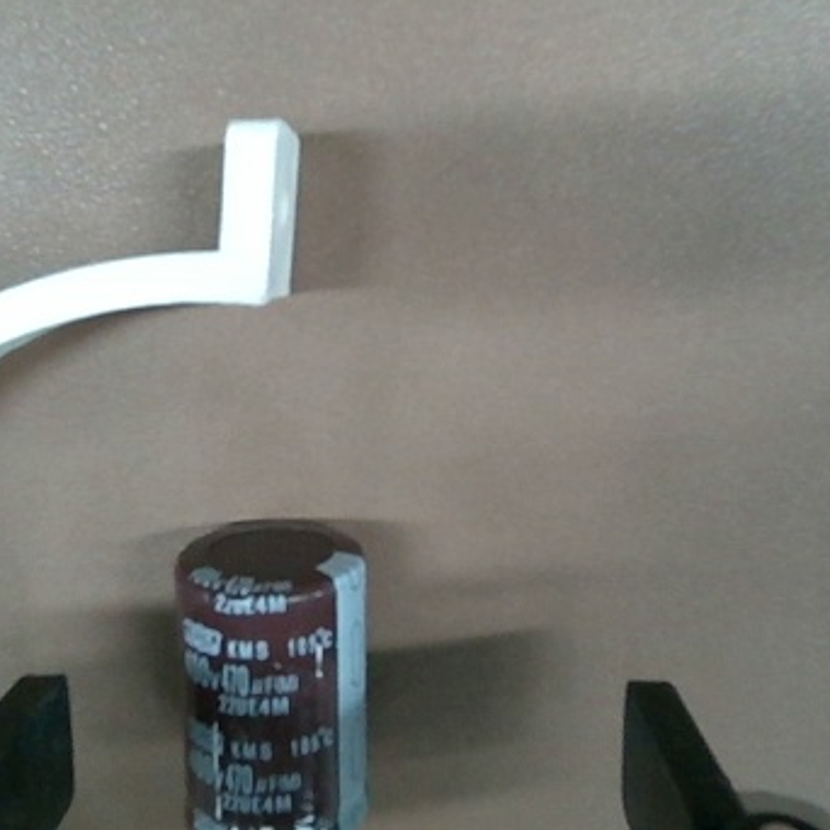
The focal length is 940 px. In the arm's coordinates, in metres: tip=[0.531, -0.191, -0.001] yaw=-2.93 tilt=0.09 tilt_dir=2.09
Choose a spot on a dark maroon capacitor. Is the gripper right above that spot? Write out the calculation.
Dark maroon capacitor: at (270, 590)
Going straight down, the gripper lands at: (346, 732)
Gap right in the image ≈ -0.010 m
Gap up in the image ≈ 0.036 m
Image right, in the arm's axes = (cos(yaw), sin(yaw)) = (cos(-2.93), sin(-2.93)) = (-0.978, -0.210)
Image up, in the arm's axes = (-sin(yaw), cos(yaw)) = (0.210, -0.978)
Move = gap right × image right + gap up × image up = -0.010 × (-0.978, -0.210) + 0.036 × (0.210, -0.978) = (0.017, -0.033) m
Target = tip + move = (0.531, -0.191) + (0.017, -0.033) = (0.548, -0.224) m
Distance to move = √(0.017² + (-0.033)²) = 0.037 m
Lined up (within 0.02 m)? 0.037 ≥ 0.02, so no
